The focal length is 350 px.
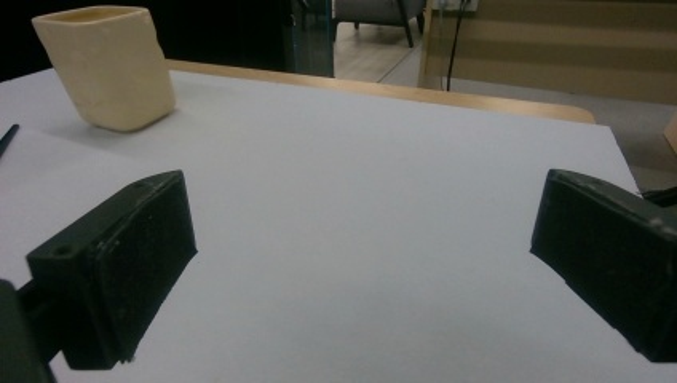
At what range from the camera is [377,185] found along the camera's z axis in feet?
0.94

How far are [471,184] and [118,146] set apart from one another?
345 mm

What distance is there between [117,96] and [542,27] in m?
1.49

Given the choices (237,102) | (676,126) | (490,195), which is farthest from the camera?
(676,126)

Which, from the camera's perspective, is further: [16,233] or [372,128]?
[372,128]

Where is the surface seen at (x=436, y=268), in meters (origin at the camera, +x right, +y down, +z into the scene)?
(0.061, 0.048, 0.214)

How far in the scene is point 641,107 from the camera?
1.94 m

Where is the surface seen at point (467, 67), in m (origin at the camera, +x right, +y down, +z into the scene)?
(0.557, -0.533, 1.494)

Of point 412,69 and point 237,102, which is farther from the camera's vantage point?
point 412,69

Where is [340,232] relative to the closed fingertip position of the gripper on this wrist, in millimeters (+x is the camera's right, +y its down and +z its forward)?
(-7, 22, 132)

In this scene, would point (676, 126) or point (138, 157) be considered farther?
point (676, 126)

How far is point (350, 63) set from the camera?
2.90m

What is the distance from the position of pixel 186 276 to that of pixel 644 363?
9.68 inches

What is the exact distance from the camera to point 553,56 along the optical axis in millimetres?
1359

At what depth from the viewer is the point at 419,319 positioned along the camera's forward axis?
186 mm

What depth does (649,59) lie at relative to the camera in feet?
4.10

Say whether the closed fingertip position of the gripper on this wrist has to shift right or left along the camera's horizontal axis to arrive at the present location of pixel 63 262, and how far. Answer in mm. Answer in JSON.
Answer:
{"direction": "left", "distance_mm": 52}

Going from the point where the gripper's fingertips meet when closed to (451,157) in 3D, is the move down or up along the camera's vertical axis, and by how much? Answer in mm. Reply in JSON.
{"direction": "up", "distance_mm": 38}

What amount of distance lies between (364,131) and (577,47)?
4.542 feet

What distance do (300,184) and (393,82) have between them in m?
2.38

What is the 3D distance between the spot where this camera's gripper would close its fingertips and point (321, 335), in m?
0.10

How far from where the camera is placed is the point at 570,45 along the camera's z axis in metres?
1.31

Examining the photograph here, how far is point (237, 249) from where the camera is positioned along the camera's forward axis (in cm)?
23.3

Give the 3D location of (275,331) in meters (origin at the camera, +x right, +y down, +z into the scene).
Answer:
(-0.033, 0.075, 0.184)

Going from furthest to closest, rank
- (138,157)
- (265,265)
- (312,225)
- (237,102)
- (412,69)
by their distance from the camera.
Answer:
(412,69), (237,102), (138,157), (312,225), (265,265)

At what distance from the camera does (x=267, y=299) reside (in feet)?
0.66

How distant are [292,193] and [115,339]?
0.725ft
